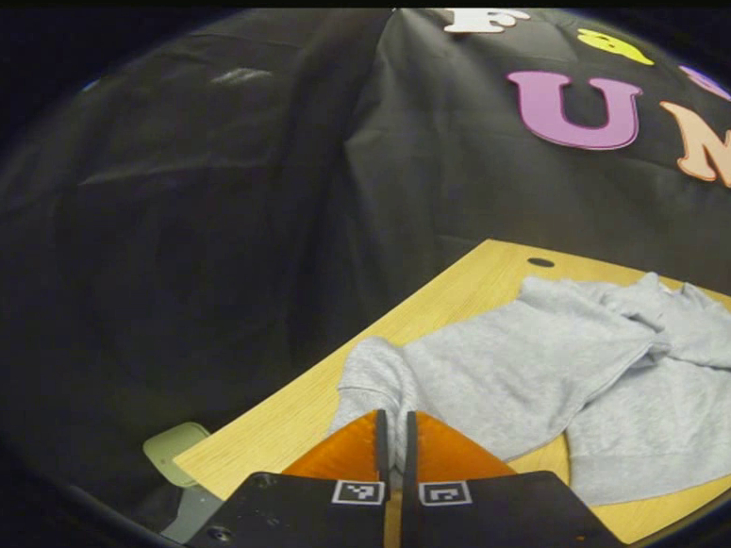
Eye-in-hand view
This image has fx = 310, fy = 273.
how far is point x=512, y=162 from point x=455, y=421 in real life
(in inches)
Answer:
23.9 in
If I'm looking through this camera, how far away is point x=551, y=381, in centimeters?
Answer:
17.0 cm
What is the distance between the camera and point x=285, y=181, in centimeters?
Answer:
49.3 cm
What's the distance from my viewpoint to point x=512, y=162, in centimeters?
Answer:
55.2 cm
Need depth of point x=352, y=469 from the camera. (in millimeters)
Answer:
76 mm
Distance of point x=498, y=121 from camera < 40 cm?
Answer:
no
